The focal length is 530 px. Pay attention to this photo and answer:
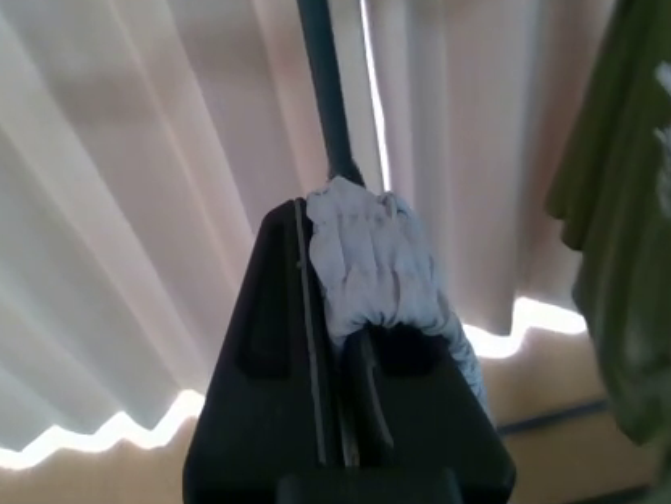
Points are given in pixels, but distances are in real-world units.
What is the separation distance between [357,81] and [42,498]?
1.041m

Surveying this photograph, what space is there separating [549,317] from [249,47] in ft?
2.721

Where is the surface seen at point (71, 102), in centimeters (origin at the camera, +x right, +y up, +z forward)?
(-27.9, 15.8, 52.2)

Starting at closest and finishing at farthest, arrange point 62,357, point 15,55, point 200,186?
point 15,55 < point 200,186 < point 62,357

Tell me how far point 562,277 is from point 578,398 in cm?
23.2

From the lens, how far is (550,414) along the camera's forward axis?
102.3 centimetres

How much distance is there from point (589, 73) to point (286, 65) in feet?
1.253

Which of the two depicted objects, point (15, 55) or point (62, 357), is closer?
point (15, 55)

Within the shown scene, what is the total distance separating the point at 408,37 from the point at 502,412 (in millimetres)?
758

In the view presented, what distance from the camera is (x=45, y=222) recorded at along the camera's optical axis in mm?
629

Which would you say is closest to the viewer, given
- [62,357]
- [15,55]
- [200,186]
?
[15,55]

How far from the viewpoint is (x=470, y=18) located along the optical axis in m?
0.585

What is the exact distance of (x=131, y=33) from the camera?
1.598 feet

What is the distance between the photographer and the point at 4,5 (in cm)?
43.8

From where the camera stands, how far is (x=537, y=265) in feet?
3.205

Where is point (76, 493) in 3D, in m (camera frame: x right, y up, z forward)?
(-0.530, -0.496, 1.023)

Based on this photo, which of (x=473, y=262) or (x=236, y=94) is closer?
(x=236, y=94)

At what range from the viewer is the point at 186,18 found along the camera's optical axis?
491mm

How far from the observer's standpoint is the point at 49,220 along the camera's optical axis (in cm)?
62.7

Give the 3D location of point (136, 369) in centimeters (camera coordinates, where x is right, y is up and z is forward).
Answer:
(-36.6, -21.5, 93.0)

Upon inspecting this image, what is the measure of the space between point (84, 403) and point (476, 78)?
2.940 ft

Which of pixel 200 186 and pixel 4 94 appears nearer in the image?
pixel 4 94

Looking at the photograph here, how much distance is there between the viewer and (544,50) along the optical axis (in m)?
0.643
